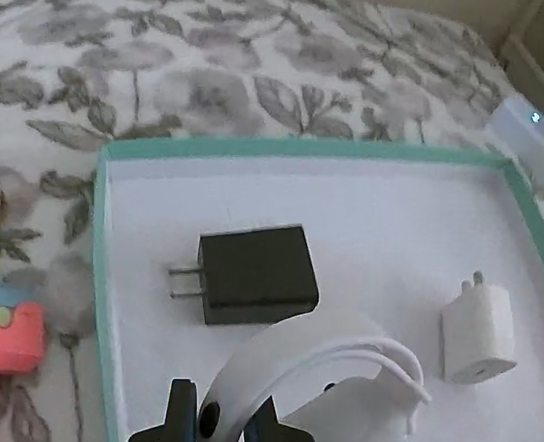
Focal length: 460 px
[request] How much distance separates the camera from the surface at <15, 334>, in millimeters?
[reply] 171 millimeters
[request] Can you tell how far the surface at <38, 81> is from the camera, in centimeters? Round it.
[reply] 27 centimeters
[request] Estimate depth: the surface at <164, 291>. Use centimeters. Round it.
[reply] 22 centimeters
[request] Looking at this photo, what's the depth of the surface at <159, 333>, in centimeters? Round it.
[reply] 21 centimeters
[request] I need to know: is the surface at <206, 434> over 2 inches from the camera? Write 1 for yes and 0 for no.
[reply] 1
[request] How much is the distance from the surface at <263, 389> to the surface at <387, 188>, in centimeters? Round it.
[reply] 22 centimeters
